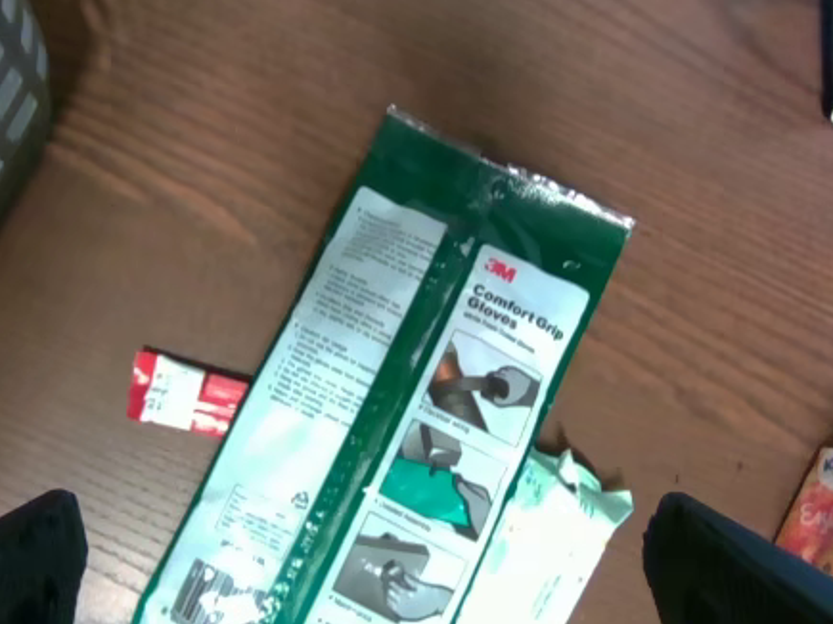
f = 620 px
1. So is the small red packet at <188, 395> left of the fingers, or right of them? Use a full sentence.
From the hand's current position, the small red packet at <188, 395> is to the left.
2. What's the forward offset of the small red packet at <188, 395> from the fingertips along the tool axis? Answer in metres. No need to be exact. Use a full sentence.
Along the tool axis, the small red packet at <188, 395> sits beyond the tool tip by 0.19 m.
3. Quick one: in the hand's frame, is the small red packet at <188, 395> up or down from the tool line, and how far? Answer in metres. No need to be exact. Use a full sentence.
The TCP, moving up or down in the tool frame to center on the small red packet at <188, 395>, needs to go 0.10 m down.
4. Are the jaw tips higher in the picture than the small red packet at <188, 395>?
No.
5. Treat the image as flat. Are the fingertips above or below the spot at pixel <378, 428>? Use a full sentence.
In the image, the fingertips are below the spot at pixel <378, 428>.
